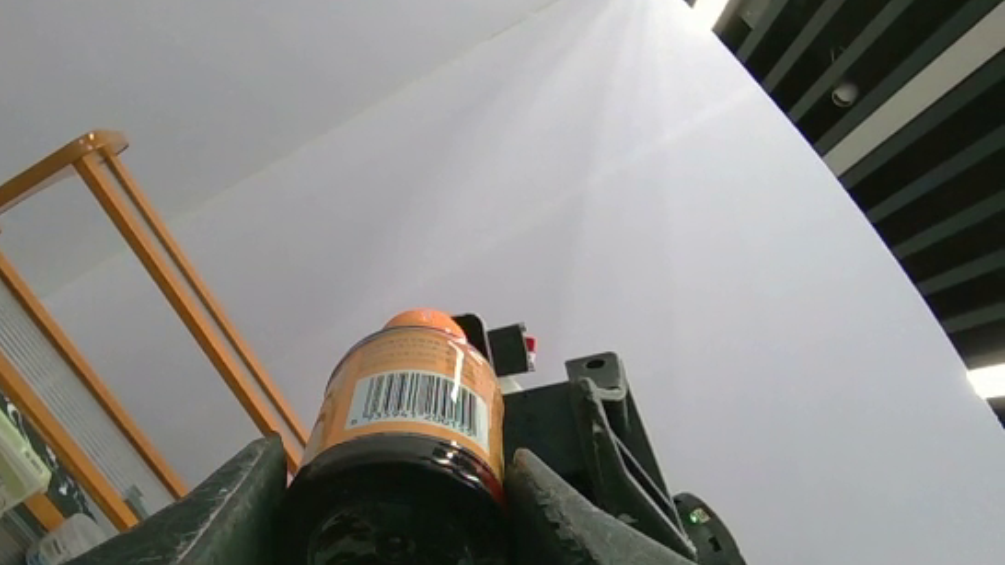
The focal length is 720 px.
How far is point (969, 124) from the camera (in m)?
2.155
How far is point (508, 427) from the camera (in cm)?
28.7
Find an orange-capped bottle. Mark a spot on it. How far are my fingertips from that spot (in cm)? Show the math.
Where the fingertips would meet: pixel (393, 467), depth ≈ 14.9 cm
Orange-capped bottle: pixel (392, 534), depth ≈ 12.3 cm
Forward = object depth − fingertip depth = 12.3 − 14.9 = -2.6 cm
Right of the fingertips ≈ 0.0 cm
Down from the fingertips ≈ 0.8 cm
Total distance = √(forward² + right² + down²) = √((-2.6)² + 0.0² + 0.8²) = 2.7 cm
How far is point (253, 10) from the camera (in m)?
0.696
